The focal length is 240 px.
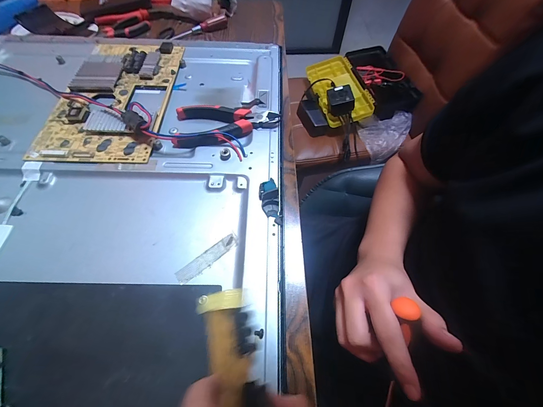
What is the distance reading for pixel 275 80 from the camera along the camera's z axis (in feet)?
1.326

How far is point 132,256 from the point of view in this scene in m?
0.273

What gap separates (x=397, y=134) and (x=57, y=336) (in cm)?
84.7

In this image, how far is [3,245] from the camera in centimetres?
27.5

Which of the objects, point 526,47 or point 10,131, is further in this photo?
point 10,131

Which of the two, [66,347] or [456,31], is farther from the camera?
[456,31]

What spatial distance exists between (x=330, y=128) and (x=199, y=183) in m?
0.541

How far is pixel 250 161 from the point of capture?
1.076ft

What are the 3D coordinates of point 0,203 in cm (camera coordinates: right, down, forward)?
(-33.7, 0.0, 29.3)

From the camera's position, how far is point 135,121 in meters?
0.313

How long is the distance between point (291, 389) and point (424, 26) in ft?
2.768

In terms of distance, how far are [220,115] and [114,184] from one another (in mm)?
176

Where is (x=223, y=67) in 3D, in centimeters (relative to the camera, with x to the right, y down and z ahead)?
(-8.7, -24.6, 42.9)

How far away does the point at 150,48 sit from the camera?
0.440 m

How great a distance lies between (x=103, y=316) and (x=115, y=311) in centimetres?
1.1

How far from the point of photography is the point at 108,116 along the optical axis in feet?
1.133

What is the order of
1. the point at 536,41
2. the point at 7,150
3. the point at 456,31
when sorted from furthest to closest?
the point at 456,31 → the point at 7,150 → the point at 536,41

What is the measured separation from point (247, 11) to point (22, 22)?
49.0 centimetres

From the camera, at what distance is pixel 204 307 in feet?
0.708

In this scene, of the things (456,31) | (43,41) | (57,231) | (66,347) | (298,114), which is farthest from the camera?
(298,114)

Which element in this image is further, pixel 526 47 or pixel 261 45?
pixel 261 45

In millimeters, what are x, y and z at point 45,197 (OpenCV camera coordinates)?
(-289, -8, 302)

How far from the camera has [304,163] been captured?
0.740m
